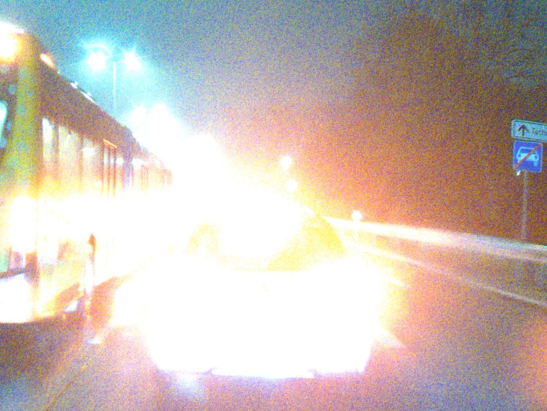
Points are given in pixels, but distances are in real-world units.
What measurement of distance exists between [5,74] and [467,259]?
619 inches

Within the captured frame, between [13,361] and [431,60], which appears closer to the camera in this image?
[13,361]

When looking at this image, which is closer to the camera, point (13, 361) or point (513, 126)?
point (13, 361)

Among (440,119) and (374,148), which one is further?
(374,148)

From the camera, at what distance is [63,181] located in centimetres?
710

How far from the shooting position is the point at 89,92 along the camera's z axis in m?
10.9

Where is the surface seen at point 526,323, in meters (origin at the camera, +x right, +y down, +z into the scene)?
(3.37, 1.50, 10.15)

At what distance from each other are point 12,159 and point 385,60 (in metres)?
25.0

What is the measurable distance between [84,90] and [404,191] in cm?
3156

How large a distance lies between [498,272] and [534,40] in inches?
581

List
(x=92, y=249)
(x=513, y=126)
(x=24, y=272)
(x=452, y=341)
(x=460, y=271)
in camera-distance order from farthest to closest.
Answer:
(x=460, y=271) > (x=513, y=126) > (x=92, y=249) > (x=452, y=341) > (x=24, y=272)

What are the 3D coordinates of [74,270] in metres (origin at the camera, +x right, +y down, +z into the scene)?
(-2.33, 0.72, 8.71)

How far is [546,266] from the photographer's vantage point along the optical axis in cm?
1397

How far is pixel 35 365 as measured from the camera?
22.9 ft

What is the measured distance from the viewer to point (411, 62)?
28.6 m

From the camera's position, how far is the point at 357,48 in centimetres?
5346

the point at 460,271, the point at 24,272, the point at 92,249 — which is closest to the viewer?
the point at 24,272

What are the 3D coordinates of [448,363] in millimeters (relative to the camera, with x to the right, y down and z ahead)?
(1726, 1488, 7486)

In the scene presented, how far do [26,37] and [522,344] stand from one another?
6.14 metres

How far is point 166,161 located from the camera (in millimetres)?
24136

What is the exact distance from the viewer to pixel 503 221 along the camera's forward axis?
3008 centimetres

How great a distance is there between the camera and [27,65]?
269 inches

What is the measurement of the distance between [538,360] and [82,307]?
5.53 metres
